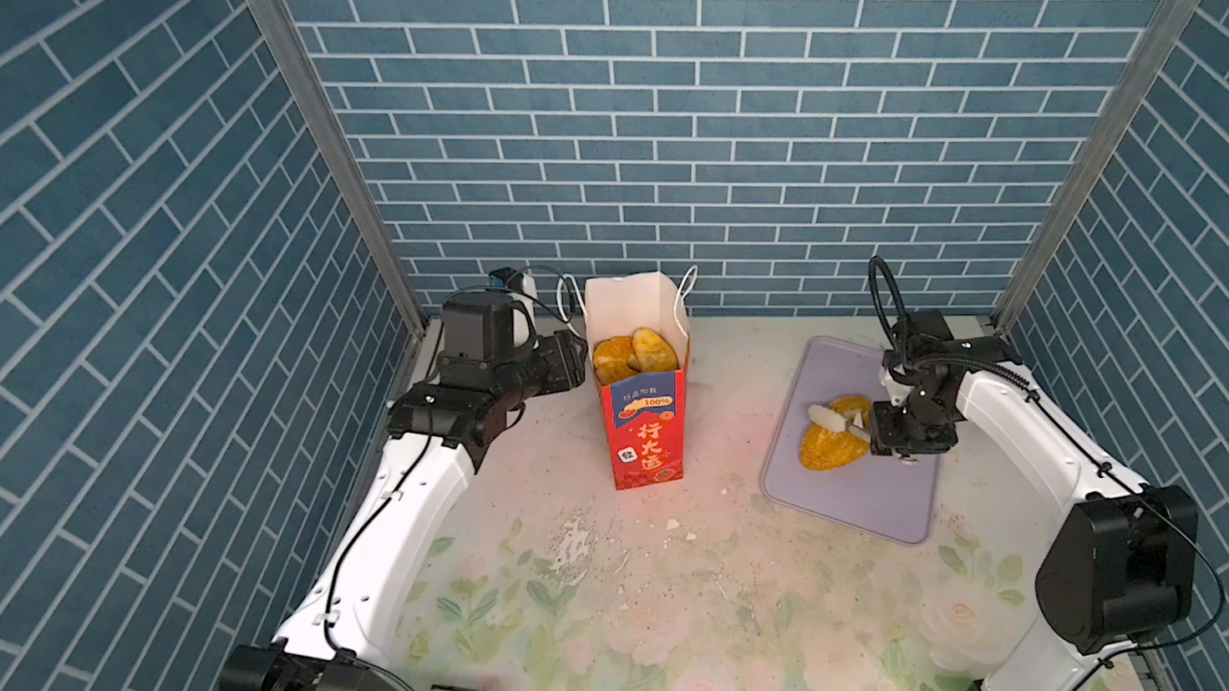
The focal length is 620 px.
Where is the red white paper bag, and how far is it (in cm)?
(635, 328), 102.1 cm
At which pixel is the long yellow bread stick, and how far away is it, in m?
(650, 353), 0.987 m
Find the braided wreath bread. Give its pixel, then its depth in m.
(611, 365), 0.971 m
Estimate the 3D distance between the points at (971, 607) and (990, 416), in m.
0.412
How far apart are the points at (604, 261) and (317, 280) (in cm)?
48.0
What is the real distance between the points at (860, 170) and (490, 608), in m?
0.895
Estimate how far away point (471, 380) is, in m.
0.581
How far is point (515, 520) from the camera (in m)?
0.966
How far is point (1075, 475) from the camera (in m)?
0.505
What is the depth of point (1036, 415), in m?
0.561
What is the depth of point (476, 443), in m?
0.545
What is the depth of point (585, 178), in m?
1.046
